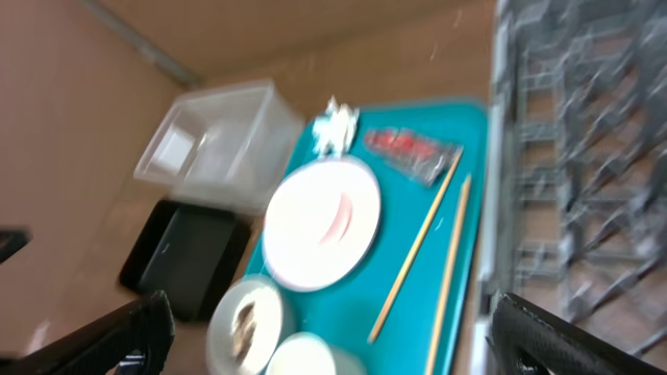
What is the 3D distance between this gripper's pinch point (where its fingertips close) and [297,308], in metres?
0.362

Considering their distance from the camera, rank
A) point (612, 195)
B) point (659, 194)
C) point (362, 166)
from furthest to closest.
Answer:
point (362, 166) > point (612, 195) > point (659, 194)

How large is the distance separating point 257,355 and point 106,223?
0.686m

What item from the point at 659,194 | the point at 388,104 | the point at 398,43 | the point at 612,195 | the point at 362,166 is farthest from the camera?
the point at 398,43

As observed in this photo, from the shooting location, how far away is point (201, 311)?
1.596 feet

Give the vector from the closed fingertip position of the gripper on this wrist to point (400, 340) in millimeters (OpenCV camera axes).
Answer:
(72, 124, 252)

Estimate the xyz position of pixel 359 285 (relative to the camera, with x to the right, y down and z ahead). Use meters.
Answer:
(0.034, 0.119, 0.401)

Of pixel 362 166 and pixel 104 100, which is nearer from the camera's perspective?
pixel 362 166

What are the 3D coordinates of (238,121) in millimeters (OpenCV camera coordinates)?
(-188, -131, 687)

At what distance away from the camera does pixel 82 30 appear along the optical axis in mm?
859

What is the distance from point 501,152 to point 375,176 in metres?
0.197

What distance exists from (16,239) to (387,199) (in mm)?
388

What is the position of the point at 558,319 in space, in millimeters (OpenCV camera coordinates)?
(51, 30, 75)

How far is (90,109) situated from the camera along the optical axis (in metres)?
0.878

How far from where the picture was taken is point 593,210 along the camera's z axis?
299 mm

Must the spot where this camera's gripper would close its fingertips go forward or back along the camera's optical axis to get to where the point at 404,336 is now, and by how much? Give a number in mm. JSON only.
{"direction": "forward", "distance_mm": 251}

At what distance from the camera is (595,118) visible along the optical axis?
329 mm

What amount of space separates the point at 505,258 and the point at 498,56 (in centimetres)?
19.3

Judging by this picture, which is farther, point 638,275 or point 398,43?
point 398,43

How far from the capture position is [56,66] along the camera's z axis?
81.8cm

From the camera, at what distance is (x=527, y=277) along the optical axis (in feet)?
1.002

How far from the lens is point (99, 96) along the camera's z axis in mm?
895

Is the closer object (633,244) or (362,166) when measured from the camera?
(633,244)

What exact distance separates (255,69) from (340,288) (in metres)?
0.613

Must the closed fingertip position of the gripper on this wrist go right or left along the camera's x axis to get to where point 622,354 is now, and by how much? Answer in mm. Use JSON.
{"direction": "right", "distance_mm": 54}

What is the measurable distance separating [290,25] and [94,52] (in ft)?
1.880

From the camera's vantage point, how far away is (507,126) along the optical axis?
30.7 cm
